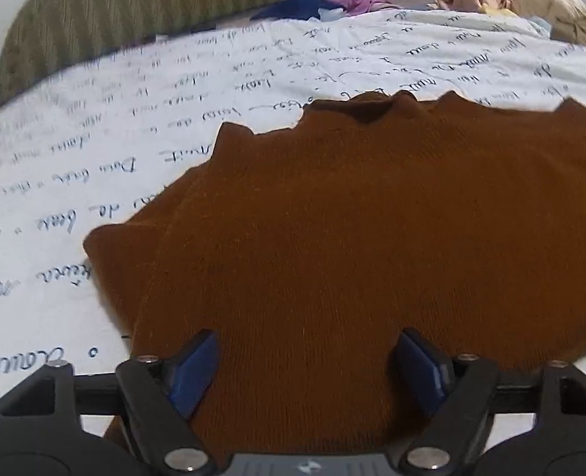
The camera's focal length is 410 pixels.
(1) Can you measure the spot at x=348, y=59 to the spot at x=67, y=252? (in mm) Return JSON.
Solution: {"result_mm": 435}
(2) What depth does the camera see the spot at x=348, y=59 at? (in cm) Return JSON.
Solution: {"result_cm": 52.0}
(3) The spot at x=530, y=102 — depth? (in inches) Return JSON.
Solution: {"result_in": 14.6}
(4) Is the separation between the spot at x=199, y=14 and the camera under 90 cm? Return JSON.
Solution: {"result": false}
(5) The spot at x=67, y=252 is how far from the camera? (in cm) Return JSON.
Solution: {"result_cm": 24.5}
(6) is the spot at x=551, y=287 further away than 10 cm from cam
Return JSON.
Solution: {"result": true}
